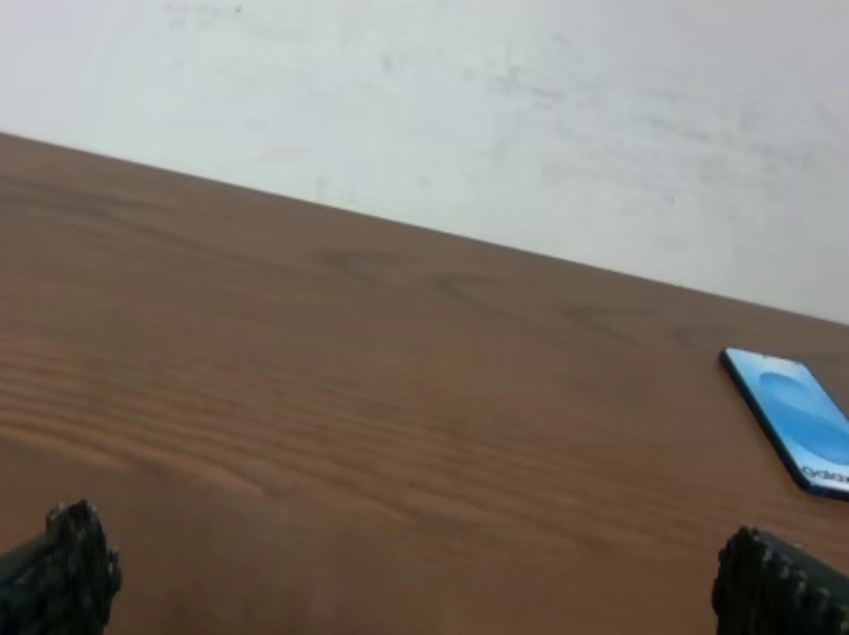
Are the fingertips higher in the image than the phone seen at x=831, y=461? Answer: no
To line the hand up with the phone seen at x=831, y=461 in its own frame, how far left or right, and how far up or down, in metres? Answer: right by 0.272, down by 0.198
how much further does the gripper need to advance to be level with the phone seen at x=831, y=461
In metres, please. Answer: 0.284
